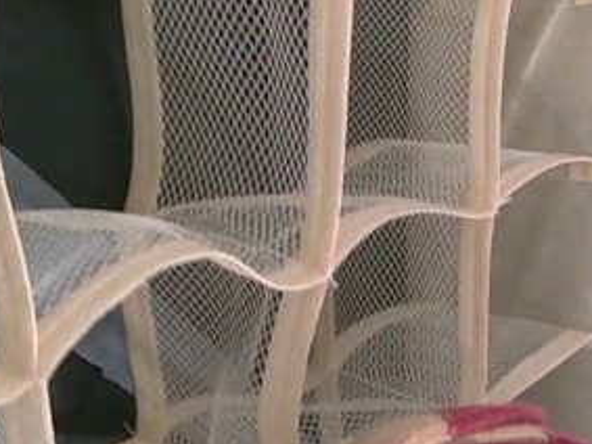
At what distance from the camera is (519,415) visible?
0.561 ft

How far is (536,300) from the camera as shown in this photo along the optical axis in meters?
0.279

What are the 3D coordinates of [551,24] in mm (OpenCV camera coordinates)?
(84, -65, 265)

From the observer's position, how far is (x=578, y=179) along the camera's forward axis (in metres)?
0.264

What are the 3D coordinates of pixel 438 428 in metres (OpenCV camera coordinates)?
(0.029, 0.042, 0.165)

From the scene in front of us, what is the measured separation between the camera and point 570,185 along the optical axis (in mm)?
267

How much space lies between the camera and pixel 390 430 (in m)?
0.165

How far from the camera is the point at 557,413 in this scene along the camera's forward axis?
0.912ft

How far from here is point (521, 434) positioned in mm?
169

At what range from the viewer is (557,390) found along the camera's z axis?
277 mm

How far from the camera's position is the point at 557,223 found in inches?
10.70
